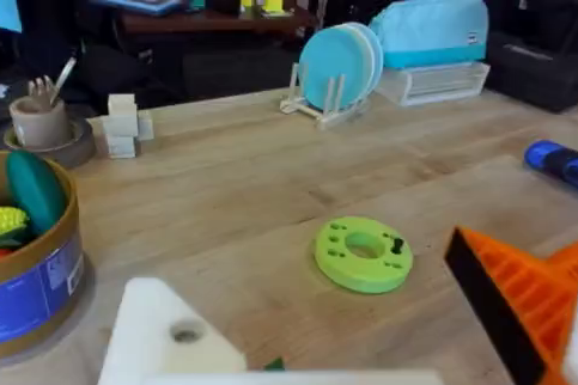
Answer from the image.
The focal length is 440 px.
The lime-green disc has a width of 8.7 cm.
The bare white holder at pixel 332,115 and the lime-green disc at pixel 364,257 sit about 29.0 cm from each other.
